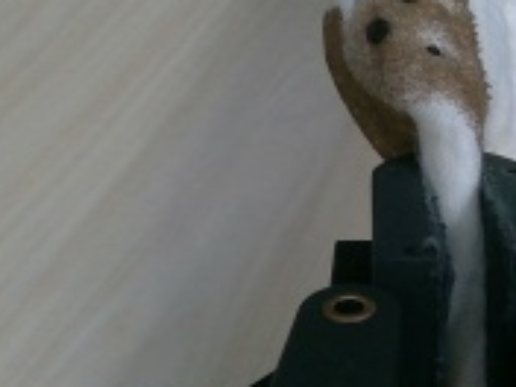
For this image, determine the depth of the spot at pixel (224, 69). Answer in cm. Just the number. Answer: 26.9
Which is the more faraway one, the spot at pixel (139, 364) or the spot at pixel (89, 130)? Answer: spot at pixel (89, 130)
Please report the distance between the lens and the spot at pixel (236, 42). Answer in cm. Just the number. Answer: 27.4
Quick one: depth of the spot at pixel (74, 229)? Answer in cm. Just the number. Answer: 24.3
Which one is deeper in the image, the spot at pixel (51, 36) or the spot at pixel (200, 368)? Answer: spot at pixel (51, 36)
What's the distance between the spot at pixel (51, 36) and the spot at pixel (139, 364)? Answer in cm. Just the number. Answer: 14.1
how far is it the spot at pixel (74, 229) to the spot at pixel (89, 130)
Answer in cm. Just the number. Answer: 4.1
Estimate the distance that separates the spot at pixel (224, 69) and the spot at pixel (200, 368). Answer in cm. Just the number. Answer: 11.9
